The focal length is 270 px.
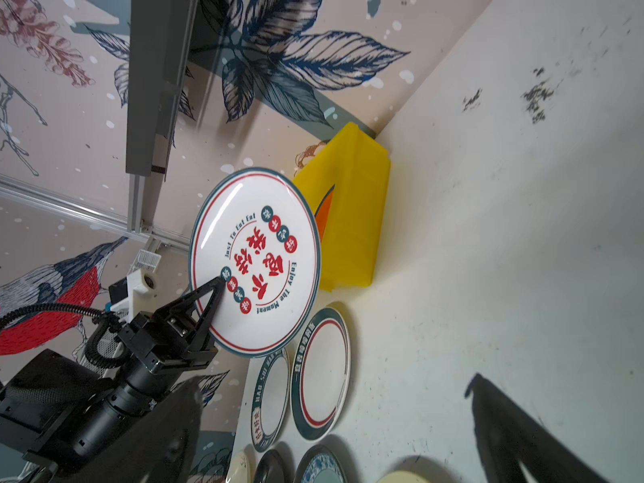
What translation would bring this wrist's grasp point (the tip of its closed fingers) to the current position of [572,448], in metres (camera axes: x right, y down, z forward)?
(0.155, 0.075, 0.070)

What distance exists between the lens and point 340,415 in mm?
373

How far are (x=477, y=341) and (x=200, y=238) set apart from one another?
0.333m

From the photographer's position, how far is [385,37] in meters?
0.440

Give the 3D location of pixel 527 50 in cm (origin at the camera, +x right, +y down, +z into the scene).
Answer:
(23.4, -20.3, 29.0)

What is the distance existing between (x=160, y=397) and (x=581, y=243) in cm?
42.6

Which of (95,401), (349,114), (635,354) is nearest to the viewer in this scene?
(635,354)

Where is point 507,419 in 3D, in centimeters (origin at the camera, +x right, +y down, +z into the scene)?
(5.1, 4.6, 7.2)

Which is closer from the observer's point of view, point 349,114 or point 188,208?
point 349,114

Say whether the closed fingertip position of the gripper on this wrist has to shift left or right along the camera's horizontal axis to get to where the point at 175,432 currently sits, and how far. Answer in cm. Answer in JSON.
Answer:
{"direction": "left", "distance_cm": 4.7}

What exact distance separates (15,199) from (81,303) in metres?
0.314

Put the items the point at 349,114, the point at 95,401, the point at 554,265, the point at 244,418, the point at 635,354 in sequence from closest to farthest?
1. the point at 635,354
2. the point at 554,265
3. the point at 95,401
4. the point at 349,114
5. the point at 244,418

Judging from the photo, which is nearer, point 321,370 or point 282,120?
point 321,370

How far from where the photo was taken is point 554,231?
212 millimetres

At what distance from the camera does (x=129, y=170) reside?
47.8 cm

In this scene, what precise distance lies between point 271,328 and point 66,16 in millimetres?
595

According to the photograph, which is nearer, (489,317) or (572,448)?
(572,448)

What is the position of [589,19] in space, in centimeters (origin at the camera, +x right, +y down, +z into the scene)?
(25.5, -19.8, 24.0)

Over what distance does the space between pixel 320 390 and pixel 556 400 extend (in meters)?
0.317

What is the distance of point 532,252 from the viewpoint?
222 millimetres

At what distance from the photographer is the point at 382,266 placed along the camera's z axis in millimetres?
396

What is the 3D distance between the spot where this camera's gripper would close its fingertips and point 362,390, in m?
0.291

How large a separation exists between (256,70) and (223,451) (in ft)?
2.812

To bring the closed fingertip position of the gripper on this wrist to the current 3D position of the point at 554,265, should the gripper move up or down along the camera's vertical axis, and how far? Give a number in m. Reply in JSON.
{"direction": "up", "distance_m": 0.032}

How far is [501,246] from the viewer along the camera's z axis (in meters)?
0.247

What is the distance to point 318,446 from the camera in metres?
0.366

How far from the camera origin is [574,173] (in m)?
0.211
